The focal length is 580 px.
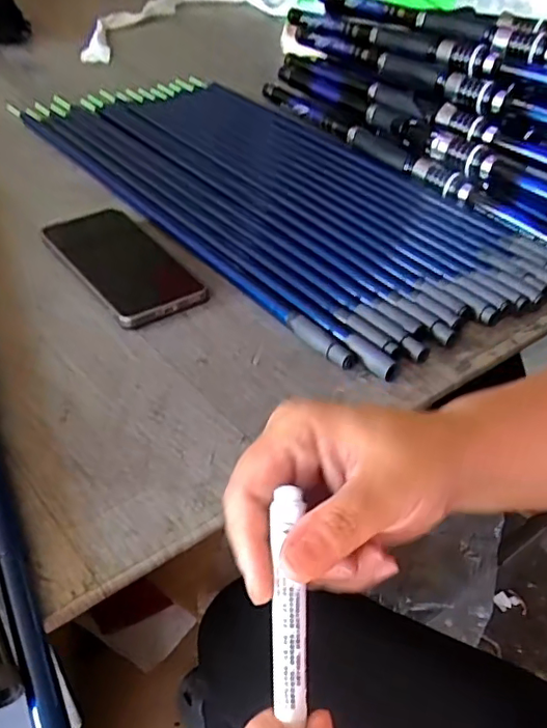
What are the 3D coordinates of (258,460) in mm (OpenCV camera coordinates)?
(-5, 38, 213)

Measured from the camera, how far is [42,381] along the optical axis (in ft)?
1.445

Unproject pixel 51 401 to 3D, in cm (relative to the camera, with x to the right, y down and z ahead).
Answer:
(-14.8, 3.4, 42.3)

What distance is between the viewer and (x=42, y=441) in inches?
15.35

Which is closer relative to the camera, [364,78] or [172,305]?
[172,305]

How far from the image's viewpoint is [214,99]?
847 millimetres

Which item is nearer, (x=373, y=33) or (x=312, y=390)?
(x=312, y=390)

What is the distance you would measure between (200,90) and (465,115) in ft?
1.180

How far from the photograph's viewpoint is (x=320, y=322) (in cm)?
46.3

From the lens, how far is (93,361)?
453 millimetres

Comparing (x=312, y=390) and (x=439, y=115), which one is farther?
(x=439, y=115)

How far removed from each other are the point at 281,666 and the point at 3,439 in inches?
10.76

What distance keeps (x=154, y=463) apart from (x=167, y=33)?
0.942 metres

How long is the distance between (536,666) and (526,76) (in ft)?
3.233

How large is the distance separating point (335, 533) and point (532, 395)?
0.168 meters

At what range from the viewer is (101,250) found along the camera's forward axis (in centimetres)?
54.9

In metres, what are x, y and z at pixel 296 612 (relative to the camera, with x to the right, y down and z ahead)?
(0.008, 0.087, 0.188)

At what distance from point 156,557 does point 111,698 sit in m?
0.676

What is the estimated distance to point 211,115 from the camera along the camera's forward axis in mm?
812

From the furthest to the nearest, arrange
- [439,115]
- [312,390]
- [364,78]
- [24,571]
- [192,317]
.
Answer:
[364,78] → [439,115] → [192,317] → [312,390] → [24,571]

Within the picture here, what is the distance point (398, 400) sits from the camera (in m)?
0.409

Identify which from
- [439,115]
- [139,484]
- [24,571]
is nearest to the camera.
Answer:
[24,571]

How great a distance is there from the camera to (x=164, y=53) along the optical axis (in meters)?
1.042
